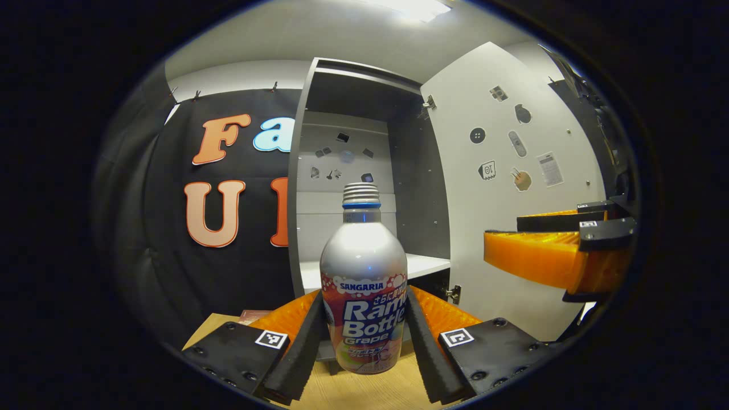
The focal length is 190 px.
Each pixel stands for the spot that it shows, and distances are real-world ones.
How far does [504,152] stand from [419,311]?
0.34m

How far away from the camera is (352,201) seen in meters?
0.12

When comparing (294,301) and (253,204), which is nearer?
(294,301)

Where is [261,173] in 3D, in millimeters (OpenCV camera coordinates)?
(-433, -158, 649)

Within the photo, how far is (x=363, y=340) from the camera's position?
0.10 m

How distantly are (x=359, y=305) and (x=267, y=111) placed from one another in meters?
1.00

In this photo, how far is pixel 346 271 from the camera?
9.7 centimetres

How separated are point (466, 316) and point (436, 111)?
0.53 metres

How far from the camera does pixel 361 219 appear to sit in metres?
0.12

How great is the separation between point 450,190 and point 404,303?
0.36 metres

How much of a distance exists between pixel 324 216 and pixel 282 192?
24.1cm

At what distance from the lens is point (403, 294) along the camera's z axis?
0.11m

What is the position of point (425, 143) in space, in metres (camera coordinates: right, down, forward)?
(0.170, -0.215, 0.493)

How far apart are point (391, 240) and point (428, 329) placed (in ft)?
0.22

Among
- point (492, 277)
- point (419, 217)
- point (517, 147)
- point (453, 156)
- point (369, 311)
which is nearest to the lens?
point (369, 311)

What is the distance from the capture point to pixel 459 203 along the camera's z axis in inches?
14.98

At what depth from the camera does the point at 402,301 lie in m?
0.11

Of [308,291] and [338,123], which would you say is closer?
[308,291]

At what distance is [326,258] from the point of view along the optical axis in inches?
4.23

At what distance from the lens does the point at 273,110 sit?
716mm

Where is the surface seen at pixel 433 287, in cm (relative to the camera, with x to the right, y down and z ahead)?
(18.0, 24.7, 44.0)

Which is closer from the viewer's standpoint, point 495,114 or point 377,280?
point 377,280

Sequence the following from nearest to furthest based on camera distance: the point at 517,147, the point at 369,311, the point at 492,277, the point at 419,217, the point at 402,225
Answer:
1. the point at 369,311
2. the point at 517,147
3. the point at 492,277
4. the point at 419,217
5. the point at 402,225
